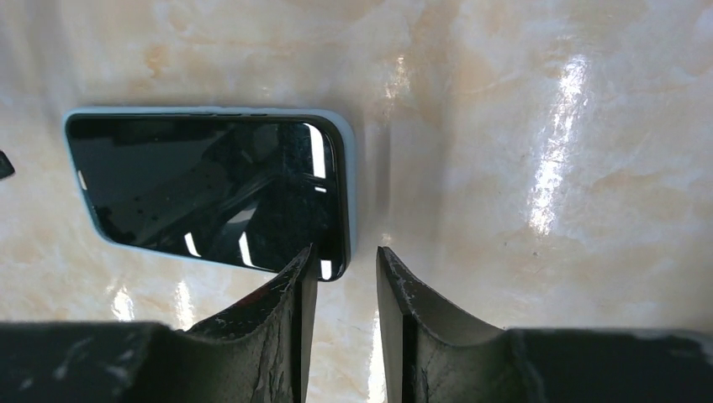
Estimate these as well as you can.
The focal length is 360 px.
the spot at pixel <181, 182> camera range ... 170 mm
the spot at pixel <80, 233>–the spot at pixel <438, 290> distance ... 217 mm
the spot at pixel <112, 274> depth estimate ... 228 mm
more remote of the spot at pixel <525, 363> and the spot at pixel <187, 274> ... the spot at pixel <187, 274>
nearer of the spot at pixel <80, 233> and the spot at pixel <438, 290> ... the spot at pixel <438, 290>
the spot at pixel <149, 154> depth from viewpoint ... 169 mm
measured distance the spot at pixel <187, 274> to the spot at pixel <112, 274> ... 59 mm
estimated 3D distance, the spot at pixel <149, 154> to the spot at pixel <181, 182> ... 20 mm
